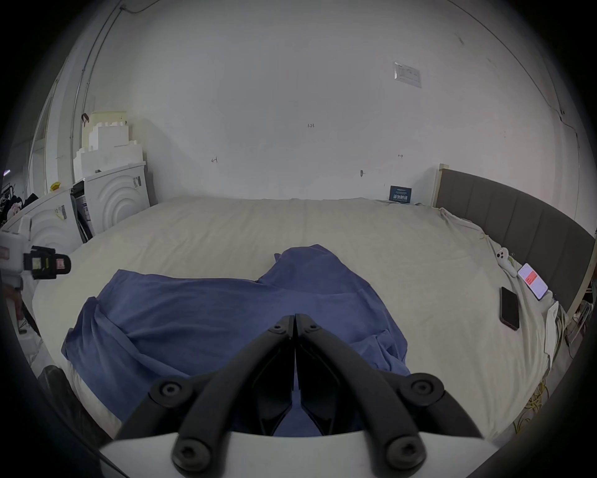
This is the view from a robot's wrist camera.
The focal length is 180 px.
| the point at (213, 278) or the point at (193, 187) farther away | The point at (193, 187) |
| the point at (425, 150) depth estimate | 923 millimeters |
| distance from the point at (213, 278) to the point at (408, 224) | 738 millimeters |
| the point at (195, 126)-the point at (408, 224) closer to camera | The point at (408, 224) |
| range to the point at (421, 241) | 523 millimeters |
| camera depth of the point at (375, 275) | 384 millimeters |
